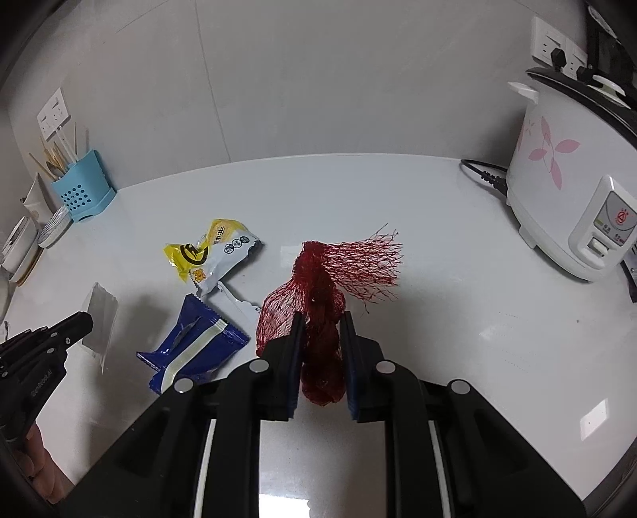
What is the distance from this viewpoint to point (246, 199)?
12.27 inches

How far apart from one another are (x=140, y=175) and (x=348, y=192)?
1.430 feet

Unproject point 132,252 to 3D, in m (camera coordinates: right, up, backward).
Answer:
(-0.270, 0.010, -0.267)

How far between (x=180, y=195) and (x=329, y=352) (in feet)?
1.192

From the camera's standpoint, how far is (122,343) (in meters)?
0.182

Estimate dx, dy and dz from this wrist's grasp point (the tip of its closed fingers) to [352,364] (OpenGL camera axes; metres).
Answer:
(0.008, 0.001, 0.052)

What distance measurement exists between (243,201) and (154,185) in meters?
0.246

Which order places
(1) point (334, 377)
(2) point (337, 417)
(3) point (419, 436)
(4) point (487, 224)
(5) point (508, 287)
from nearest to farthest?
(3) point (419, 436) → (1) point (334, 377) → (2) point (337, 417) → (5) point (508, 287) → (4) point (487, 224)

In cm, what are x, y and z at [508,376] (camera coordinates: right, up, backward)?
(15.3, -9.8, -14.5)

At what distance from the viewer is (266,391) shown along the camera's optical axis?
0.220 ft

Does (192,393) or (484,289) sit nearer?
(192,393)

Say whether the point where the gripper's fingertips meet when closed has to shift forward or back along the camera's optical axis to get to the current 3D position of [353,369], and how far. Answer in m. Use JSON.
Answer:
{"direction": "back", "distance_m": 0.055}

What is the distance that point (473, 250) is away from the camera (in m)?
0.233

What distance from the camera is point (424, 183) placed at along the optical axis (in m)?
0.314

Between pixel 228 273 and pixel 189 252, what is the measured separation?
0.048m

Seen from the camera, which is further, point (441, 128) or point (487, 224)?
point (441, 128)

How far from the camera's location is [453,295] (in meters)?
0.201

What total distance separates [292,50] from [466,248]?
13.25 inches

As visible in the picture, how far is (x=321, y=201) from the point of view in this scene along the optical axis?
0.972ft

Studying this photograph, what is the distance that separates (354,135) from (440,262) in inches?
9.53

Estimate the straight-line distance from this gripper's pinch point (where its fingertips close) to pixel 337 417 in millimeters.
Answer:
76

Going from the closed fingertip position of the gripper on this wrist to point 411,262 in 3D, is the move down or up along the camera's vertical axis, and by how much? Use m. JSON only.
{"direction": "up", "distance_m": 0.034}

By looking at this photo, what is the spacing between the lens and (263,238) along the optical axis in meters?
0.262

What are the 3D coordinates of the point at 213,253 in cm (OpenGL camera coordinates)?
(-10.7, 0.6, -21.9)

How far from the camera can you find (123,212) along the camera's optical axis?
339 millimetres

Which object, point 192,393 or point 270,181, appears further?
point 270,181

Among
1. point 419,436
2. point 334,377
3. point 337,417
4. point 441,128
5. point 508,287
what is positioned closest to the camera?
point 419,436
